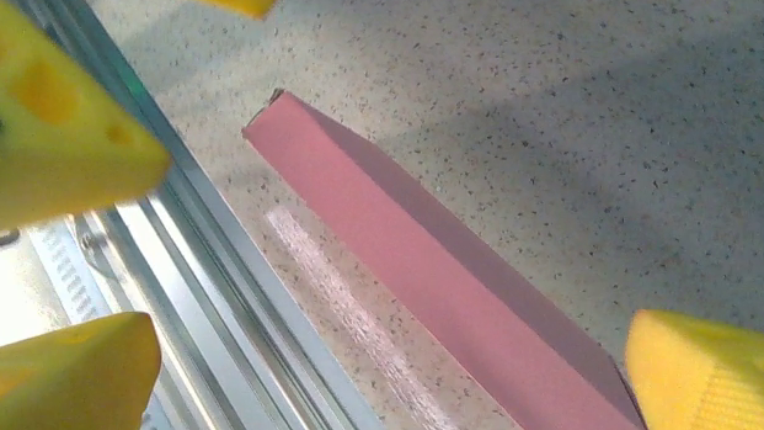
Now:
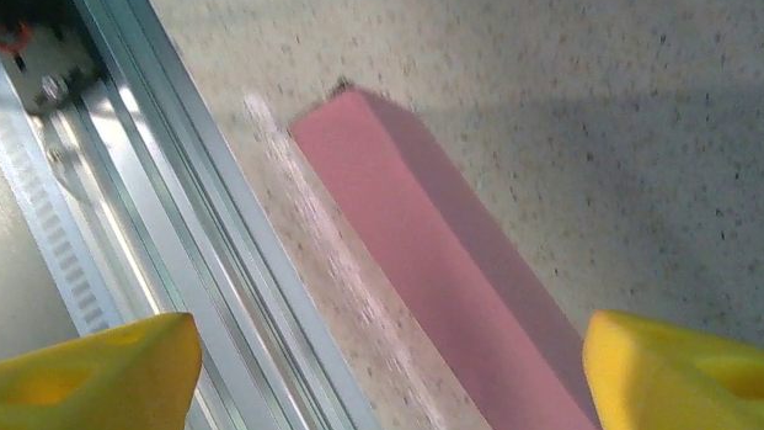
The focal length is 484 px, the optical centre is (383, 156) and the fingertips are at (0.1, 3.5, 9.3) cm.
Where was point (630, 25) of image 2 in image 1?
[531, 31]
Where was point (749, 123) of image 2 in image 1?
[649, 85]
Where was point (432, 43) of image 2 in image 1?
[378, 82]
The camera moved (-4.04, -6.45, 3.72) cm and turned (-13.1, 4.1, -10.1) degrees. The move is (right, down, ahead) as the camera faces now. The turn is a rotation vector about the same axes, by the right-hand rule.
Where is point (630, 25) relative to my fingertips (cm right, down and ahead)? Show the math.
Same point in image 1: (531, 31)
Lens distortion: small
Without the rotation = (531, 31) rotated by (13.1, -4.1, 10.1) degrees = (535, -64)
Parallax in x = 535 - 630 = -95 px
Pixels from centre = 535 - 383 = 152 px
Depth = (focal length * move right - pixels from centre * move ahead) / parallax = (484 * (-4.04) - 152 * 3.72) / (-95) = (-1955.36 - 565.44) / (-95) = -2520.8 / (-95) = 26.5 cm
Right of the camera: about 13.7 cm
Down from the camera: about -7.3 cm
From the fingertips = (right, down, depth) - fingertips = (13.7, -7.3, 26.5) - (0.1, 3.5, 9.3) = (13.6, -10.8, 17.2) cm
Would the fingertips close on that exact spot? no
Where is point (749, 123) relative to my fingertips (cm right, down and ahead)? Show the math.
Same point in image 1: (649, 85)
Lens distortion: small
Without the rotation = (649, 85) rotated by (13.1, -4.1, 10.1) degrees = (635, 18)
Parallax in x = 635 - 749 = -114 px
Pixels from centre = 635 - 383 = 252 px
Depth = (focal length * move right - pixels from centre * move ahead) / parallax = (484 * (-4.04) - 252 * 3.72) / (-114) = (-1955.36 - 937.44) / (-114) = -2892.8 / (-114) = 25.4 cm
Right of the camera: about 19.5 cm
Down from the camera: about -1.7 cm
From the fingertips = (right, down, depth) - fingertips = (19.5, -1.7, 25.4) - (0.1, 3.5, 9.3) = (19.4, -5.2, 16.1) cm
Would the fingertips close on that exact spot? no
